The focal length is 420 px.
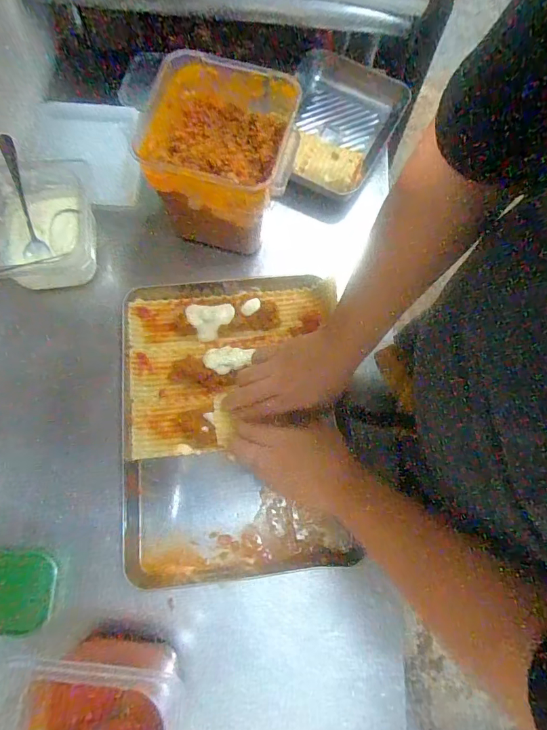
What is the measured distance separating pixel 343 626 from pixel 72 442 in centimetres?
42.7

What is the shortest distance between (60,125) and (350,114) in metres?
0.476

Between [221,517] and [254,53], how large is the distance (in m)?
0.706

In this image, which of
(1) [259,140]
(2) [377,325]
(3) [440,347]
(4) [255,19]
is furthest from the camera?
(4) [255,19]

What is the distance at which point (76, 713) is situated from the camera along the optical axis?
45.2cm

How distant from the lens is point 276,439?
1.614ft

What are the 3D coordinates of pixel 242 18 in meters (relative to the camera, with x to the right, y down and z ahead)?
(-0.046, -0.519, 0.623)

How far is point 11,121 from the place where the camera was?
0.665 m

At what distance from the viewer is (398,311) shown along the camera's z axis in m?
0.412

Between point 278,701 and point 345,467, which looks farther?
point 278,701

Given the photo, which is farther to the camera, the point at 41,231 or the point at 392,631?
the point at 41,231

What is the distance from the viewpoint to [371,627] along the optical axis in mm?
503

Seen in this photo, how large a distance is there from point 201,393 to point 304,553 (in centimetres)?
24.3

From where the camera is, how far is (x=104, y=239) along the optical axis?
62.5 cm

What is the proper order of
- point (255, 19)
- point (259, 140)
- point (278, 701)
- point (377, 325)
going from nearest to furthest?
point (377, 325) → point (278, 701) → point (259, 140) → point (255, 19)

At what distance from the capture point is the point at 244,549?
1.721 ft

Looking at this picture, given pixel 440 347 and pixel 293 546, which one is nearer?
pixel 440 347

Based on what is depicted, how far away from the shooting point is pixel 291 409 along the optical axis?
490 mm

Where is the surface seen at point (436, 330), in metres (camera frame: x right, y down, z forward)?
(0.150, -0.032, 0.387)

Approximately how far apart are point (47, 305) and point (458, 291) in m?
0.538

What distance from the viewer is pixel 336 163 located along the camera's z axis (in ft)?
2.118

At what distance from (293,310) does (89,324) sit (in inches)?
12.03

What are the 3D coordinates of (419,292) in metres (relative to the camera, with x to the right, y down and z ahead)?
(0.139, -0.069, 0.399)
